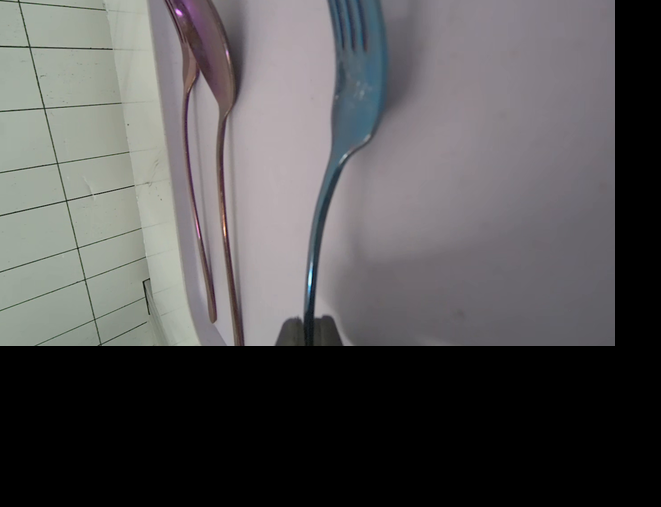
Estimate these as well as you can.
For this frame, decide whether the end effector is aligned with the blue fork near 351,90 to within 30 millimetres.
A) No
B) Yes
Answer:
A
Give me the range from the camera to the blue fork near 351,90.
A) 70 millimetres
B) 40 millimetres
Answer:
A
